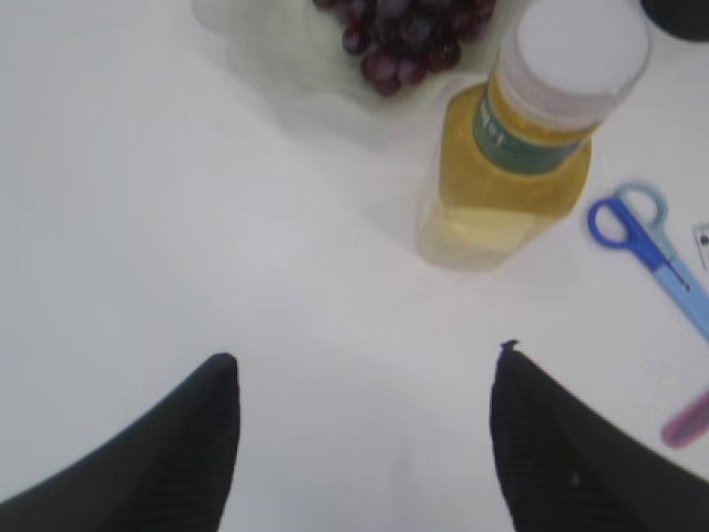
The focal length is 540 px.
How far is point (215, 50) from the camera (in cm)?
39.4
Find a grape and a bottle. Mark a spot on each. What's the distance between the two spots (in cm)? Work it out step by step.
Grape: at (356, 38), depth ≈ 35.1 cm
Bottle: at (515, 144), depth ≈ 18.0 cm
Gap across the image ≈ 11.3 cm
Depth gap = 35.1 - 18.0 = 17.1 cm
Distance = √(gap across the image² + depth gap²) = √(11.3² + 17.1²) = 20.5 cm
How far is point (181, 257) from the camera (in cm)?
35.9
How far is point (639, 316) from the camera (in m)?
0.336
